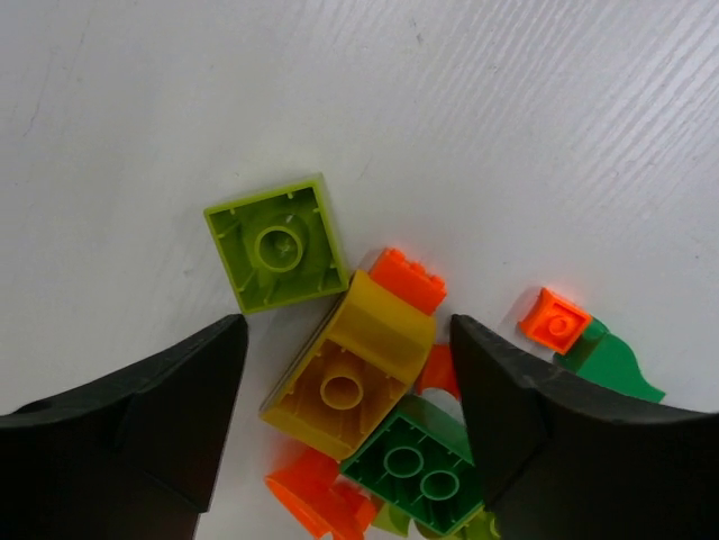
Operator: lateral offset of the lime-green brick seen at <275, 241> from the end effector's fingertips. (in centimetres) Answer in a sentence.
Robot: Seen from the wrist camera, the lime-green brick seen at <275, 241> is offset from the fingertips by 1.9 cm to the left.
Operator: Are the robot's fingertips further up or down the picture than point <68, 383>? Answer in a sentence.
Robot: The robot's fingertips are further up in the picture.
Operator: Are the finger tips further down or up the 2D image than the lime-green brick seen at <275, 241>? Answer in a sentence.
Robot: In the 2D image, the finger tips appear further down.
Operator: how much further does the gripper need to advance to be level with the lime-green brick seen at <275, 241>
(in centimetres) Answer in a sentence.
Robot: Ignoring sideways offset, the lime-green brick seen at <275, 241> is ahead of the fingertips along the gripper's axis by 0.7 cm.
